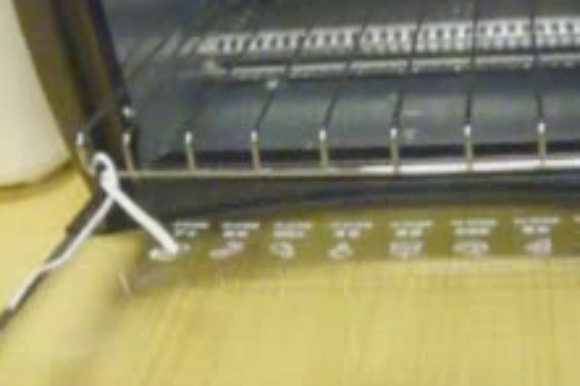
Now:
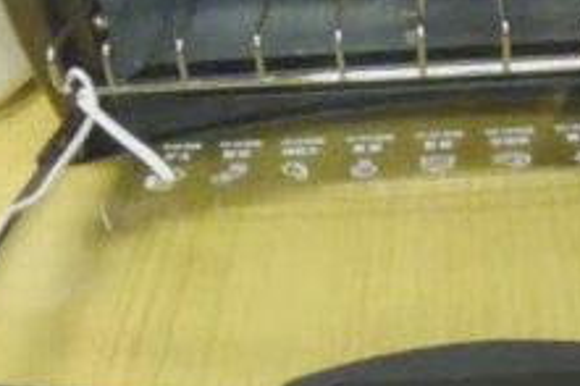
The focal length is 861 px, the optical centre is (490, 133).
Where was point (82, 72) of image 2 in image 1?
[106, 156]
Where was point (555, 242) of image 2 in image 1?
[518, 321]
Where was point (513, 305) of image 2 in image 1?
[470, 375]
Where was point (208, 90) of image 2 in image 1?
[213, 177]
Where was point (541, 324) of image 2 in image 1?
out of view
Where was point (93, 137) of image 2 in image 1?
[113, 213]
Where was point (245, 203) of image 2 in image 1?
[246, 276]
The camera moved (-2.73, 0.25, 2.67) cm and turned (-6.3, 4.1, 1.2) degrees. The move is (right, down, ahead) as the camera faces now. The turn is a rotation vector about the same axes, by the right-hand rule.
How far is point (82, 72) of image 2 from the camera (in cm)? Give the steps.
In image 1: (106, 156)
Lens distortion: too large to triangulate
Estimated depth: about 23.1 cm
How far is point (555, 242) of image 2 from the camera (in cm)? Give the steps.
In image 1: (518, 321)
Lens distortion: too large to triangulate
Estimated depth: about 23.6 cm
